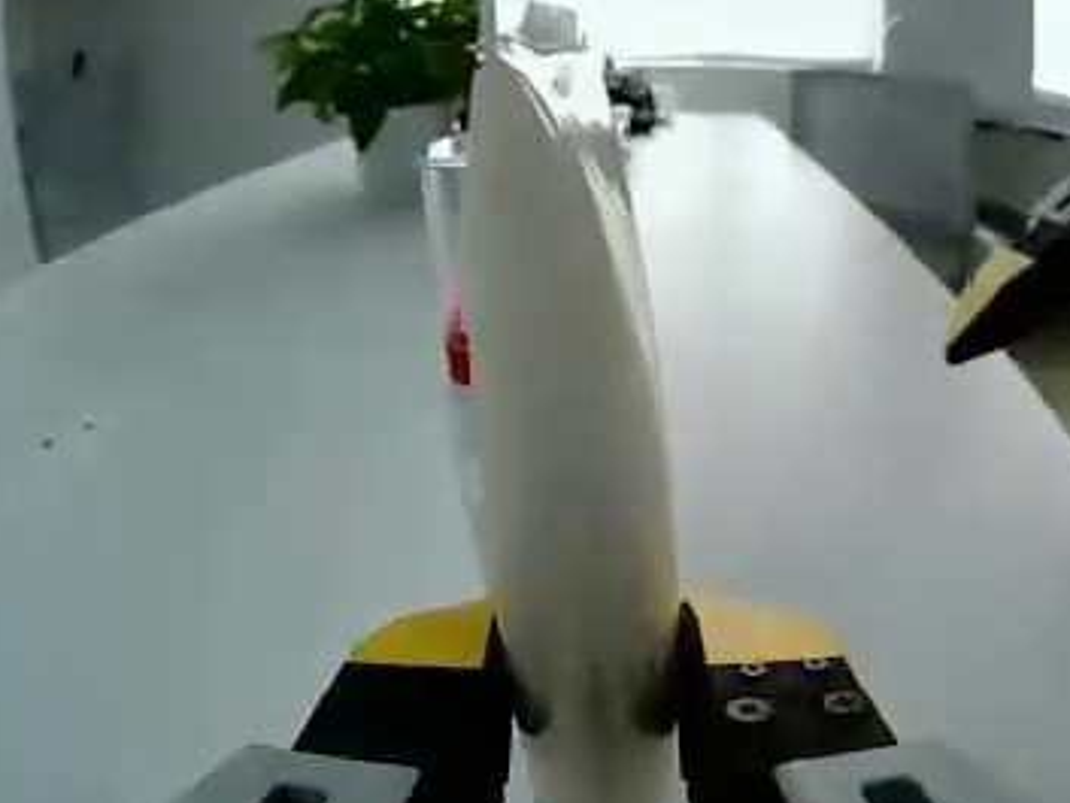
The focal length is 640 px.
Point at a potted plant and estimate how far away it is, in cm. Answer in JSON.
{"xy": [380, 46], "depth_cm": 75.5}
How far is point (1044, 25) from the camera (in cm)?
162.9
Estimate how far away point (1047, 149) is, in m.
1.773
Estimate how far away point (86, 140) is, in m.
2.244
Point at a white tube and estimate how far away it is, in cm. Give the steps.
Pixel: (565, 468)
Opposite edges: (477, 453), (664, 439)
Apparent size = √((664 − 477)² + (453 − 439)²) = 188 px
Actual size ≈ 2.4 cm
Distance from the camera = focal length × actual size / apparent size = 640 × 2.4 / 188 = 8.2 cm
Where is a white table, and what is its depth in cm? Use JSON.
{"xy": [86, 556], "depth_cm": 22.8}
